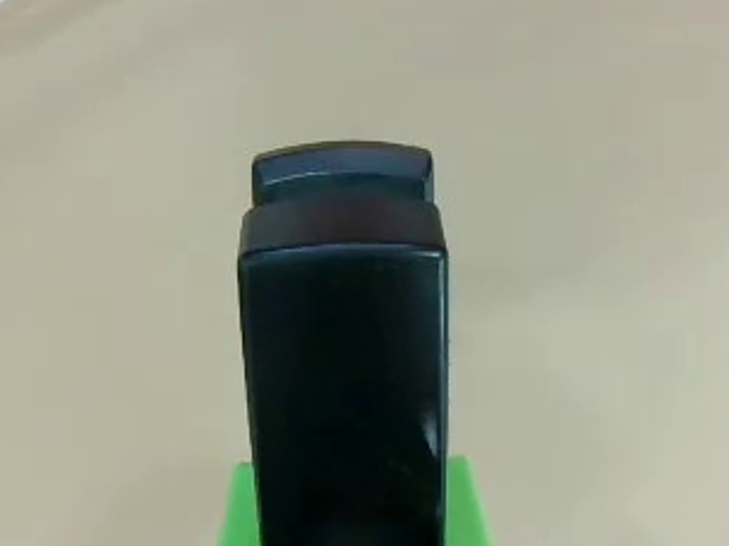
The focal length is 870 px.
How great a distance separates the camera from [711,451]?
0.483 meters

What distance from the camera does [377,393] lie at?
0.108 metres

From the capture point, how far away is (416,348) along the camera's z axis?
0.348 ft

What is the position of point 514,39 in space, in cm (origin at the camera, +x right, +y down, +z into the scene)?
(7.8, -12.0, 43.4)

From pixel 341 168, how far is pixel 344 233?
29mm

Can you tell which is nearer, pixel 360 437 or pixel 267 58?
pixel 360 437

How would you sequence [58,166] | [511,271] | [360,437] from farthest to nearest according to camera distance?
[511,271] > [58,166] > [360,437]

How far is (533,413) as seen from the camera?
1.532 feet

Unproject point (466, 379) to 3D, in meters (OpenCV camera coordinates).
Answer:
(0.054, 0.057, 0.460)

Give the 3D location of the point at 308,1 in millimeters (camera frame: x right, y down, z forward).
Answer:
(-28, -136, 421)

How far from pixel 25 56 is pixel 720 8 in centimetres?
37.4

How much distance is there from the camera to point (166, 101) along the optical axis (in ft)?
1.387

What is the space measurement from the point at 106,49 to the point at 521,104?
21.3 cm

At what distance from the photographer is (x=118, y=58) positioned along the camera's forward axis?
41.7cm

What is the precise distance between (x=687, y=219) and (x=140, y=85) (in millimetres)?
300

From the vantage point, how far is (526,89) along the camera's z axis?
439mm

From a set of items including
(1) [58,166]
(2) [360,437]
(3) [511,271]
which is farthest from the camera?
(3) [511,271]

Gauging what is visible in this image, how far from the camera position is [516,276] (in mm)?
454

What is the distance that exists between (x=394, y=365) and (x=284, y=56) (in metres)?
0.343

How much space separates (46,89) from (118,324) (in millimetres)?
126

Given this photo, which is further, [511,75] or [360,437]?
[511,75]

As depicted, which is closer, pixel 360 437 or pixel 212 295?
pixel 360 437

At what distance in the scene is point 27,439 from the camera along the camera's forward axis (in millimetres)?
442
